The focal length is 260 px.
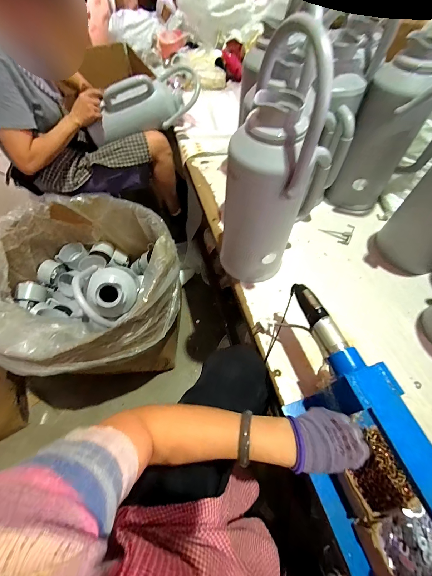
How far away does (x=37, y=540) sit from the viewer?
0.166m

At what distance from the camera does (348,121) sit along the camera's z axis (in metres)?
0.586

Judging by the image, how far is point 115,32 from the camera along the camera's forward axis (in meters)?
1.522

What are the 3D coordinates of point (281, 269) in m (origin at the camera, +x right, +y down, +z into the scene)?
(0.180, -0.052, 0.711)

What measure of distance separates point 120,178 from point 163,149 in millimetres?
217

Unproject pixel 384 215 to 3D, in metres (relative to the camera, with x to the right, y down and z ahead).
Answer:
(0.531, -0.228, 0.818)

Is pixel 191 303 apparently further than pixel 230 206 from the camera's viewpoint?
Yes

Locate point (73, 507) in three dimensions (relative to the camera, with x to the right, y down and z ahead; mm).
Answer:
(-112, 173, 204)

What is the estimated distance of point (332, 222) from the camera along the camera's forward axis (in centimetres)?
80.5

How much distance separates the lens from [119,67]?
5.010 ft

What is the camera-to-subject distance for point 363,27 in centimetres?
62.9

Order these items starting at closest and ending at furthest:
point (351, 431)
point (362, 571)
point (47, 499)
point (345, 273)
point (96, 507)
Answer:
point (47, 499) → point (96, 507) → point (351, 431) → point (362, 571) → point (345, 273)

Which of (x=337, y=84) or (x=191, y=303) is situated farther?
(x=191, y=303)

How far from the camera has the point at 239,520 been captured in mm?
538

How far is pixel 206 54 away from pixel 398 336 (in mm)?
1542

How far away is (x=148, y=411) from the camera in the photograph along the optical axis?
0.363m

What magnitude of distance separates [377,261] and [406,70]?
431 mm

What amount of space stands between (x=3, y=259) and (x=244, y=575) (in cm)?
108.2

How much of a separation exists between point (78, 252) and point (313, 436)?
117.6 centimetres

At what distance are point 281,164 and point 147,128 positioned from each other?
2.663 feet

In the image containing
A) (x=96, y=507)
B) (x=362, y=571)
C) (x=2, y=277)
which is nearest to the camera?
(x=96, y=507)

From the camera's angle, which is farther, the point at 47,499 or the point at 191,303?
the point at 191,303

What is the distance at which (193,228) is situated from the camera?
1.383m
